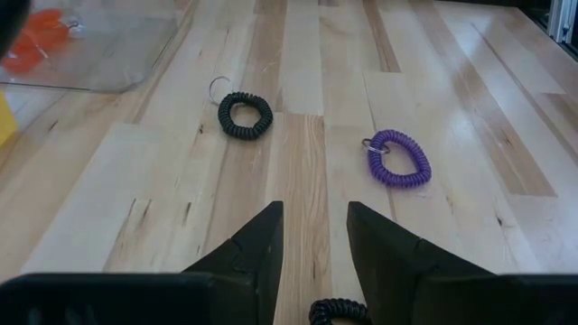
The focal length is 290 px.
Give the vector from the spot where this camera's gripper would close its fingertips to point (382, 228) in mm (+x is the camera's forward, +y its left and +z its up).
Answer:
(-28, -15, 1)

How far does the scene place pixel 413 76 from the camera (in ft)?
1.022

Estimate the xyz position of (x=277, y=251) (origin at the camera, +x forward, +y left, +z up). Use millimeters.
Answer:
(86, 4, -25)

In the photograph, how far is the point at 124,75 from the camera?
27.8 cm

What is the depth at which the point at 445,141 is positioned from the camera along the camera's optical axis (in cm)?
25.1

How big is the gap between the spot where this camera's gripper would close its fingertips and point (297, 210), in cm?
8.8

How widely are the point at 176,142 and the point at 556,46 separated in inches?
18.95

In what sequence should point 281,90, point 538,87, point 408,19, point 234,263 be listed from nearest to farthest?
point 234,263
point 281,90
point 538,87
point 408,19

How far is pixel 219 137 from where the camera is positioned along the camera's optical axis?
0.773ft

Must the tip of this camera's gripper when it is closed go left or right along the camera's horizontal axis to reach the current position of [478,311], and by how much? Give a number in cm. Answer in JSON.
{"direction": "right", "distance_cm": 1.8}

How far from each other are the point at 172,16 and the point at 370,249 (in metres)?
0.385

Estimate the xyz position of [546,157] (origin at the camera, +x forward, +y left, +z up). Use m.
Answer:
(0.245, -0.217, 0.007)

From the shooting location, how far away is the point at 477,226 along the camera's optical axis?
0.651ft

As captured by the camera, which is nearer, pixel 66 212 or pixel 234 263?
pixel 234 263

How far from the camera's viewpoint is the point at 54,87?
10.26 inches

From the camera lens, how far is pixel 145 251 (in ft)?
0.566

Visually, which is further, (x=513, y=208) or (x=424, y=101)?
(x=424, y=101)

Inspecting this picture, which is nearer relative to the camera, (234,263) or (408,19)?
(234,263)

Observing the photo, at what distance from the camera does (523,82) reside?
31.8cm

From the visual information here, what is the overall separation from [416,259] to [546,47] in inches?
18.42

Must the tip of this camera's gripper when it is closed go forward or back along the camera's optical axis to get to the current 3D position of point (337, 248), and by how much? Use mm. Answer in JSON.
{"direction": "forward", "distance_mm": 72}

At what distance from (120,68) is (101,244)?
18.9cm

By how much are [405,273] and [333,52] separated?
30.8cm

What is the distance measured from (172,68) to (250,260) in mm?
280

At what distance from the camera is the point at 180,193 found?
0.200 metres

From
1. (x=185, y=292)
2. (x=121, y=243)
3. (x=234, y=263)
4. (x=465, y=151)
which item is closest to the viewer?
(x=185, y=292)

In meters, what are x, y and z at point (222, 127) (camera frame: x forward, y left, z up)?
(0.242, 0.057, 0.031)
